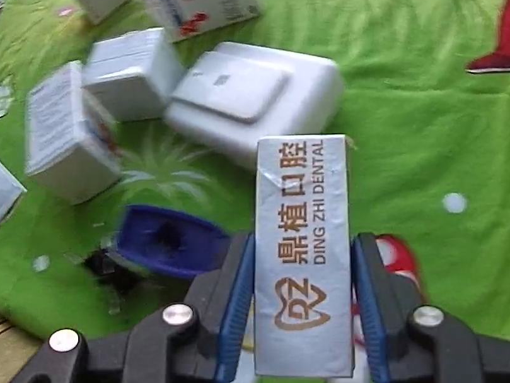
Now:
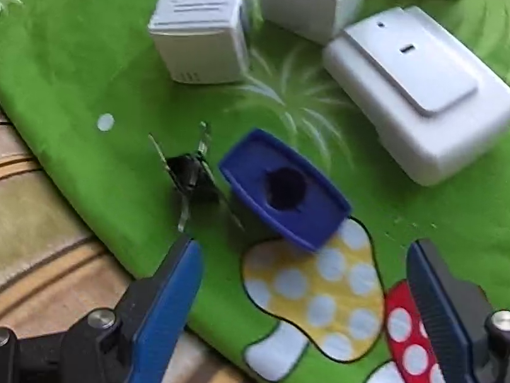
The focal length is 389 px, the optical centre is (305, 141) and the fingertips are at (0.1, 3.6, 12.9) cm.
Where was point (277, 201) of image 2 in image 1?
[168, 252]
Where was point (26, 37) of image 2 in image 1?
out of view
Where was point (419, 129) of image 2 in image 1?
[251, 135]
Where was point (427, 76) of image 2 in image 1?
[242, 91]
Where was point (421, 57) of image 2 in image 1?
[235, 79]
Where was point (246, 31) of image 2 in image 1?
[103, 137]
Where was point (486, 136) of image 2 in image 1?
[314, 108]
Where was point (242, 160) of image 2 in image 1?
[131, 235]
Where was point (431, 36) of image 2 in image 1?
[241, 58]
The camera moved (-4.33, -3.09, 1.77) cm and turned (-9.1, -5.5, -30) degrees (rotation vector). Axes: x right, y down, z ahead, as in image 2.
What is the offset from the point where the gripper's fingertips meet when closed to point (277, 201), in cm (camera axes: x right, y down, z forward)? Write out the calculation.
Match in image 1: (168, 252)
Lens distortion: too large to triangulate
Estimated depth ≈ 14.3 cm
Right of the camera = (x − centre x) × depth ÷ focal length = (277 − 305) × 14.3 ÷ 389 = -1.0 cm
Down from the camera = (y − centre y) × depth ÷ focal length = (201 − 141) × 14.3 ÷ 389 = 2.2 cm
Offset = (right, down, depth) − fingertips = (-1.0, 2.2, 14.3) − (0.1, 3.6, 12.9) = (-1.1, -1.4, 1.4) cm
Would closing now pinch that exact spot? no
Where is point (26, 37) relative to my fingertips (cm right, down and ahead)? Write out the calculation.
Match in image 1: out of view, so can't triangulate
Estimated depth ≈ 20.7 cm
Right of the camera ≈ -18.9 cm
Down from the camera ≈ -7.0 cm
Offset = (right, down, depth) − fingertips = (-18.9, -7.0, 20.7) − (0.1, 3.6, 12.9) = (-19.0, -10.6, 7.8) cm
Would closing now pinch that exact spot? no
